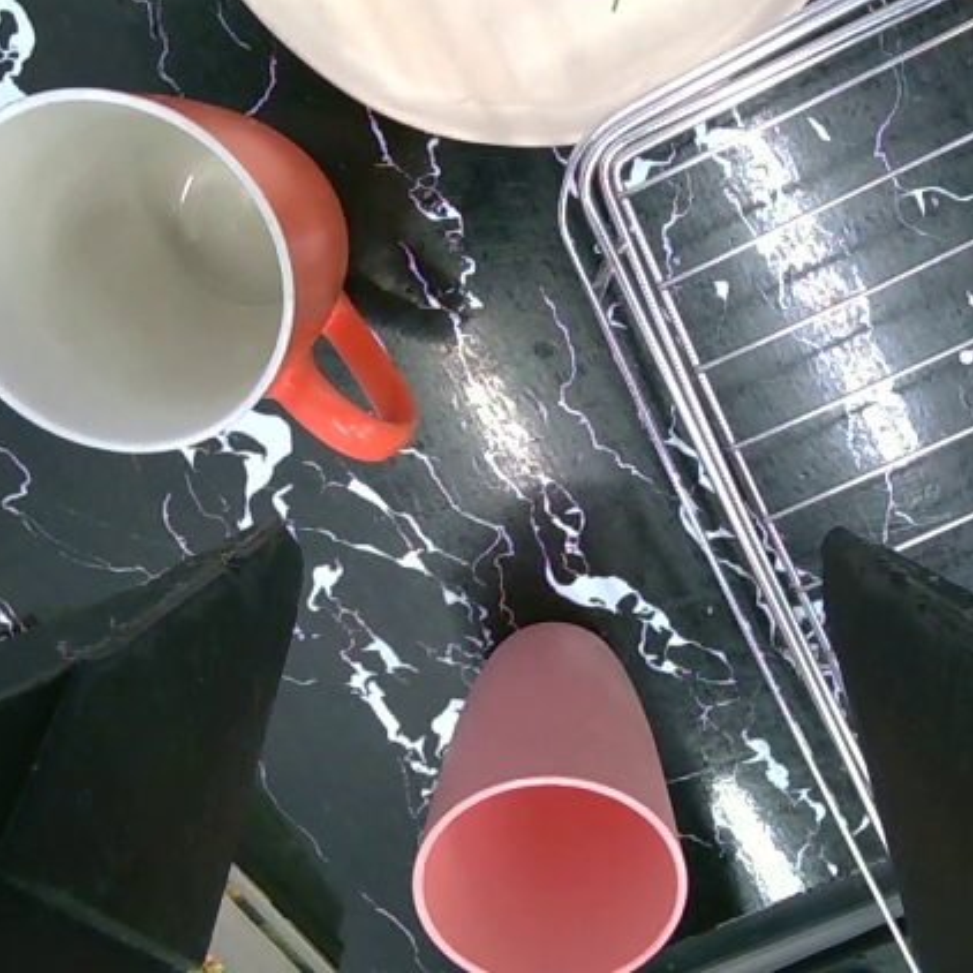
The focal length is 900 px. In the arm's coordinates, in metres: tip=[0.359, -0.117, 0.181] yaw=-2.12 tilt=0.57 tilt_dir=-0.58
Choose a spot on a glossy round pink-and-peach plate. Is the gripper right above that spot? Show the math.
Glossy round pink-and-peach plate: at (487, 3)
Where the gripper would land: (560, 343)
Offset right in the image ≈ -0.023 m
Offset up in the image ≈ 0.107 m
Image right, in the arm's axes = (cos(yaw), sin(yaw)) = (cos(-2.12), sin(-2.12)) = (-0.522, -0.853)
Image up, in the arm's axes = (-sin(yaw), cos(yaw)) = (0.853, -0.522)
Move = offset right × image right + offset up × image up = -0.023 × (-0.522, -0.853) + 0.107 × (0.853, -0.522) = (0.103, -0.036) m
Goal = tip + move = (0.359, -0.117) + (0.103, -0.036) = (0.462, -0.153) m
Distance to move = √(0.103² + (-0.036)²) = 0.109 m
Lined up (within 0.02 m)? 0.109 ≥ 0.02, so no
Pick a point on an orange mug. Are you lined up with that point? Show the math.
Orange mug: at (139, 252)
Where the gripper would land: (560, 343)
Offset right in the image ≈ -0.129 m
Offset up in the image ≈ 0.032 m
Image right, in the arm's axes = (cos(yaw), sin(yaw)) = (cos(-2.12), sin(-2.12)) = (-0.522, -0.853)
Image up, in the arm's axes = (-sin(yaw), cos(yaw)) = (0.853, -0.522)
Move = offset right × image right + offset up × image up = -0.129 × (-0.522, -0.853) + 0.032 × (0.853, -0.522) = (0.095, 0.093) m
Goal = tip + move = (0.359, -0.117) + (0.095, 0.093) = (0.454, -0.024) m
Distance to move = √(0.095² + 0.093²) = 0.133 m
Lined up (within 0.02 m)? 0.133 ≥ 0.02, so no
